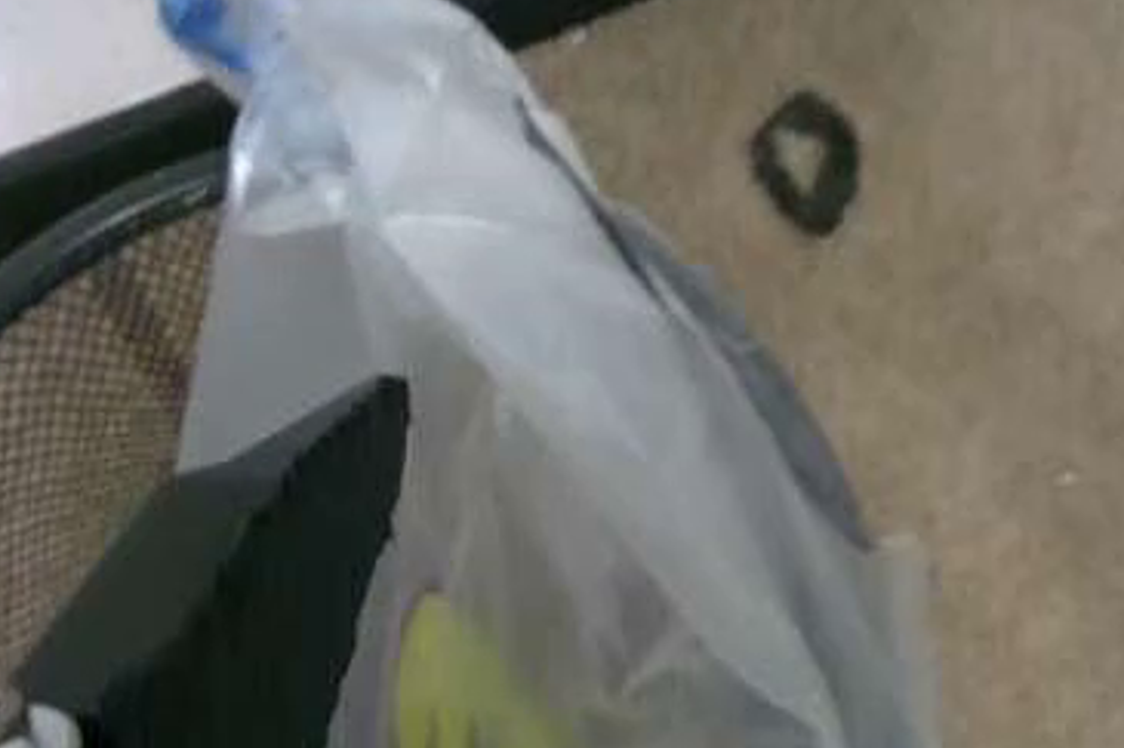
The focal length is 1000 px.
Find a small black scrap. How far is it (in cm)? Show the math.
Pixel: (814, 204)
Endpoints: (772, 203), (851, 124)
Apparent span = sqrt((851 - 772)^2 + (203 - 124)^2) = 112 px
Actual span: about 6.2 cm
Distance from the camera = focal length * actual span / apparent span = 1000 * 6.2 / 112 = 55.4 cm
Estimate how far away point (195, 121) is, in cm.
46.0
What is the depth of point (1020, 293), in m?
0.548
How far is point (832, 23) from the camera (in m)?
0.593
